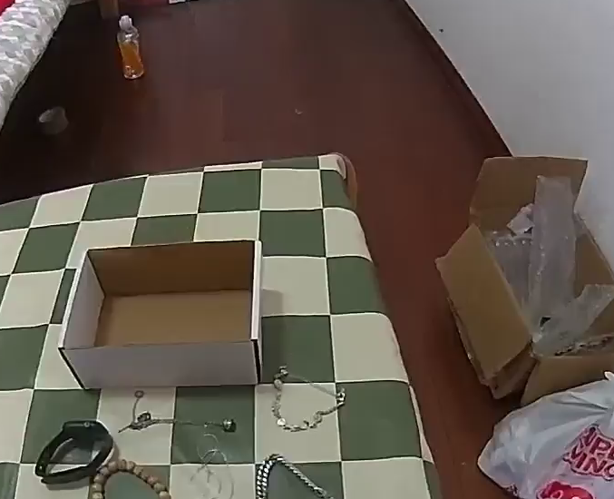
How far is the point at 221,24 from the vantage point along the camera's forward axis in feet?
7.178

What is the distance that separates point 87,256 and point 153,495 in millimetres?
251

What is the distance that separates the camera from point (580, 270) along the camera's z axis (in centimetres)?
103.6

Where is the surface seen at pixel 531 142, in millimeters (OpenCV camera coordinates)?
(553, -290, 1320)

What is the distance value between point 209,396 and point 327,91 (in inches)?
56.60

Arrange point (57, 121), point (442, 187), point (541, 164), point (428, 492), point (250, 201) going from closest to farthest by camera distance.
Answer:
point (428, 492), point (250, 201), point (541, 164), point (442, 187), point (57, 121)

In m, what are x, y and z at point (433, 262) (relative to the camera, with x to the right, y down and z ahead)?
(0.289, 0.025, 1.263)

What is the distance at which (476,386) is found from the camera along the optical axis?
1032 mm

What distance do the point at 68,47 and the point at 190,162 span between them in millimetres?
1109

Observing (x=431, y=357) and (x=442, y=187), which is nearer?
(x=431, y=357)

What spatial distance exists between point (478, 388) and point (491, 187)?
393 mm

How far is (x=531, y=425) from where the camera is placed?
0.846 metres

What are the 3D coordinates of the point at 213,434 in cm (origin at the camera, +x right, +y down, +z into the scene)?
(-8.6, 16.5, 48.4)

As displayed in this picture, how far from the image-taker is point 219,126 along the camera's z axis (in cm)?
162.4

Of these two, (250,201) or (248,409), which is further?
(250,201)

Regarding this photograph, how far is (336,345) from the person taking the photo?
0.556 meters

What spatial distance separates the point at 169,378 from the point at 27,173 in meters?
1.260

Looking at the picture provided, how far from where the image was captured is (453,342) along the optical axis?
1.106m

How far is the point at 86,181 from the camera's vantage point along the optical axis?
4.793 ft

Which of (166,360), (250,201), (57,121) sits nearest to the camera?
(166,360)

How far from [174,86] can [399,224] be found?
0.951 m

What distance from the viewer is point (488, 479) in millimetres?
896

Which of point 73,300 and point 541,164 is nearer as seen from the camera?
point 73,300
